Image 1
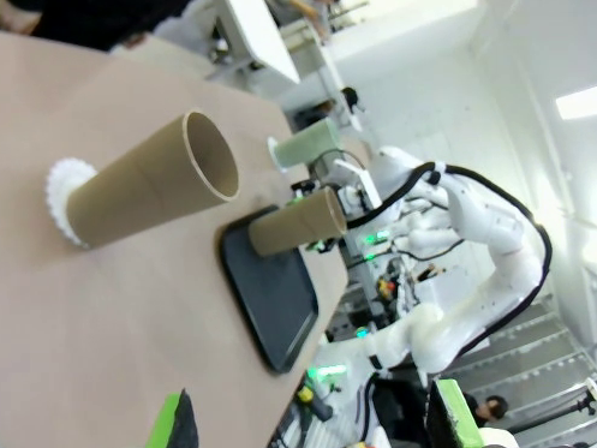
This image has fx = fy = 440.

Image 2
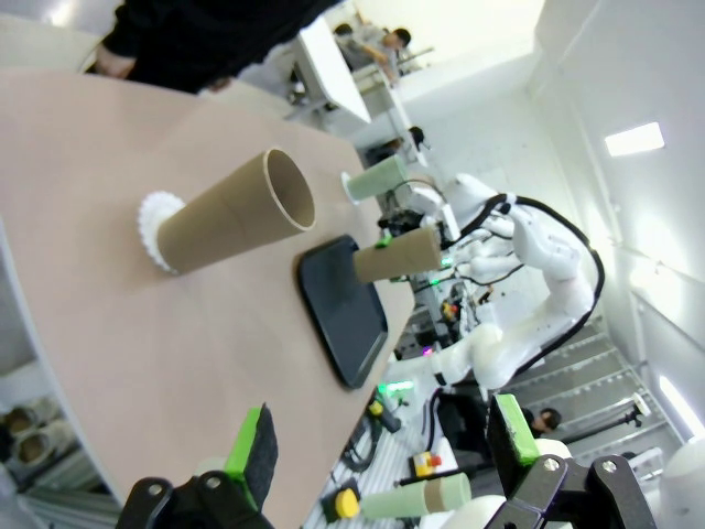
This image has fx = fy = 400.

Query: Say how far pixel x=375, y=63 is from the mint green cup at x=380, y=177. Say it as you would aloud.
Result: Two hundred ninety-eight centimetres
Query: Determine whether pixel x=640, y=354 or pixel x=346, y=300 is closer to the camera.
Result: Pixel x=346, y=300
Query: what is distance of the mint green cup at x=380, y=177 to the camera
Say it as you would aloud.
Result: One hundred three centimetres
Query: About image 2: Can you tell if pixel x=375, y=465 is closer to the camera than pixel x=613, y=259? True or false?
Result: True
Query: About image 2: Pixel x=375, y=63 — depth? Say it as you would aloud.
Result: Three hundred forty-seven centimetres
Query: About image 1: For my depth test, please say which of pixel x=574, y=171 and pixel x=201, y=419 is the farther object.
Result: Pixel x=574, y=171
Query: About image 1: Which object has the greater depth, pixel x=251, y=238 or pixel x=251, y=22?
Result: Pixel x=251, y=22
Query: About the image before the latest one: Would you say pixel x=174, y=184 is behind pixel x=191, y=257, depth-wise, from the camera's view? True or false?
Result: False
